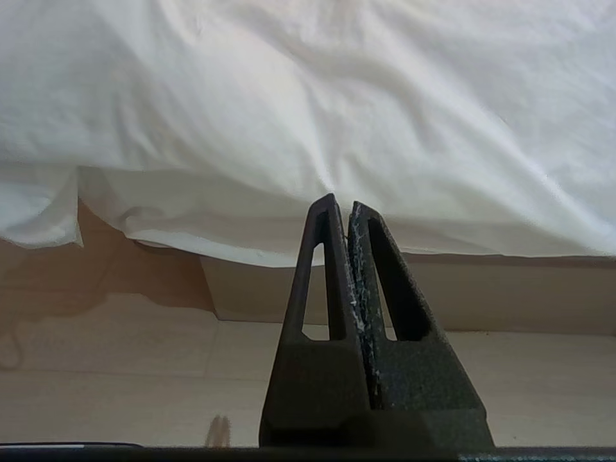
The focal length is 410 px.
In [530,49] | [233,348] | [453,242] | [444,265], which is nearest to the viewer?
[530,49]

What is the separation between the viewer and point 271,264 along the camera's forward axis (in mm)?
586

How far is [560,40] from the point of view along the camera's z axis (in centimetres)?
39.9

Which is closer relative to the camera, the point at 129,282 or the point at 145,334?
the point at 145,334

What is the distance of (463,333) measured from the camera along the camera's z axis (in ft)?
2.757

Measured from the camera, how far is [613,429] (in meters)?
0.699

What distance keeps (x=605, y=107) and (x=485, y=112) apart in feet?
0.390

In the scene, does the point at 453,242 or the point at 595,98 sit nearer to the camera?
the point at 595,98

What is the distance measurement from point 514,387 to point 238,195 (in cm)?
64.4

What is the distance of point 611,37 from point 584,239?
0.216 metres

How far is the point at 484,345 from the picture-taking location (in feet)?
2.687

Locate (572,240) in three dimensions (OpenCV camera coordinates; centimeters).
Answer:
(31.3, 1.2, 47.7)

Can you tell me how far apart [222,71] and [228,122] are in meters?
0.049

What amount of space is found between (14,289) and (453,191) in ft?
3.255

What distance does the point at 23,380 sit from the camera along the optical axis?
0.796 m

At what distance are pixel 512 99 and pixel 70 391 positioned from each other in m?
0.867

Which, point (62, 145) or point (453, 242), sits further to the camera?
point (453, 242)

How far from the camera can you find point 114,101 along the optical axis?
0.415 metres

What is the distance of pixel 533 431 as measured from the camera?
0.703m

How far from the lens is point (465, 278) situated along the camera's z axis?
719 mm

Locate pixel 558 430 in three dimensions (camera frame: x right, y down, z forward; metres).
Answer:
(0.438, 0.348, 0.701)

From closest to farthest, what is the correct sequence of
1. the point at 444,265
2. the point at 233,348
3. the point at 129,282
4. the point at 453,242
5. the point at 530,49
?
the point at 530,49, the point at 453,242, the point at 444,265, the point at 233,348, the point at 129,282

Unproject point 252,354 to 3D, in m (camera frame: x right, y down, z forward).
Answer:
(-0.110, 0.247, 0.822)
